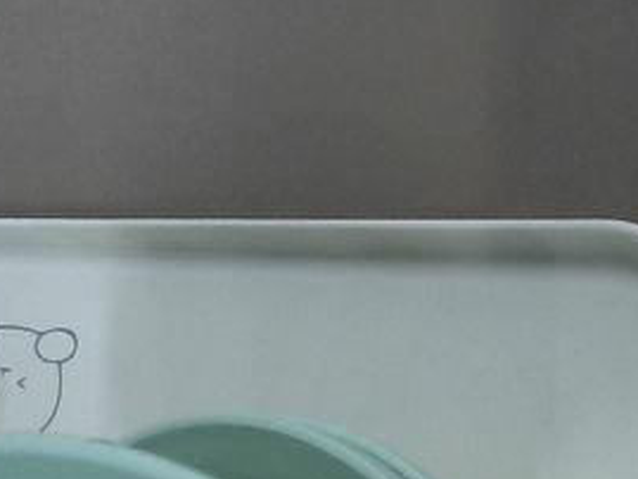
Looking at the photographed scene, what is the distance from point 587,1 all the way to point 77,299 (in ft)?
0.633

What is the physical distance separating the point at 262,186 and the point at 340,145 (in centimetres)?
2.9

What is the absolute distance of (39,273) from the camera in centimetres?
38.8

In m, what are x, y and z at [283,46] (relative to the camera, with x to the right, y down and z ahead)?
(-0.011, -0.061, 0.351)

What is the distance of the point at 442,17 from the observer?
322 mm

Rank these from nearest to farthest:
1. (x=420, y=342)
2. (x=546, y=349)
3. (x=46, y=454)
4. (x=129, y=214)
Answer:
(x=46, y=454), (x=546, y=349), (x=420, y=342), (x=129, y=214)

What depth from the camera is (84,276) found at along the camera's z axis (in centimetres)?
37.7

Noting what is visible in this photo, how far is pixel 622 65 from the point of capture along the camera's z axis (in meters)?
0.289

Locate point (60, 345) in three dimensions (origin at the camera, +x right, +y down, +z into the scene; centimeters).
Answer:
(-8.8, 3.6, 37.7)

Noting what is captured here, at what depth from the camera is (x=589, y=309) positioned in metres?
0.279

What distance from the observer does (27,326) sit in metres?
0.387

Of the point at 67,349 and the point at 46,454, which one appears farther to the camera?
the point at 67,349

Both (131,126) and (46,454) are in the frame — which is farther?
(131,126)

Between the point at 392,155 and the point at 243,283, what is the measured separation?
0.062 metres

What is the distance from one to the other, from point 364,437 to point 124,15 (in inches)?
6.97

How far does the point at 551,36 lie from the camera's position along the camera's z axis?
0.991 feet

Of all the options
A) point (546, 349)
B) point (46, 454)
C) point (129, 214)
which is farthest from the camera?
point (129, 214)

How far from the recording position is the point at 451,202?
0.309m

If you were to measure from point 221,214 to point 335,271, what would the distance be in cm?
4.9

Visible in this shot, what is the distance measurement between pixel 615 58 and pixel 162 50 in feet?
0.519

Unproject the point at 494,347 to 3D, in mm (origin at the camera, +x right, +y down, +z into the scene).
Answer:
(47, 29, 292)

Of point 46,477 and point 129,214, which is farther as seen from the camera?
point 129,214

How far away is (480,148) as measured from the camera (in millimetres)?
307
